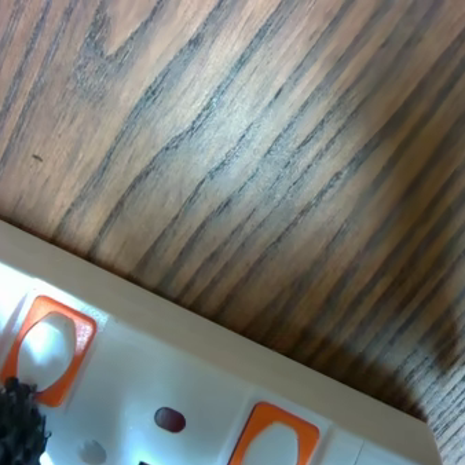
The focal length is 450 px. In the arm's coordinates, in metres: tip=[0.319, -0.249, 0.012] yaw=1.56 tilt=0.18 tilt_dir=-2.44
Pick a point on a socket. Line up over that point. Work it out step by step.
Socket: at (136, 372)
Going straight down, the gripper lands at: (269, 401)
Offset right in the image: about -0.028 m
Offset up in the image: about 0.006 m
Image right, in the arm's axes = (cos(yaw), sin(yaw)) = (cos(1.56), sin(1.56)) = (0.011, 1.000)
Image up, in the arm's axes = (-sin(yaw), cos(yaw)) = (-1.000, 0.011)
Move = offset right * image right + offset up * image up = -0.028 * (0.011, 1.000) + 0.006 * (-1.000, 0.011) = (-0.006, -0.028) m
Goal = tip + move = (0.319, -0.249) + (-0.006, -0.028) = (0.313, -0.277) m
Length of the move = sqrt((-0.006)^2 + (-0.028)^2) = 0.029 m
Lined up already (within 0.02 m)? 0.029 >= 0.02, so no
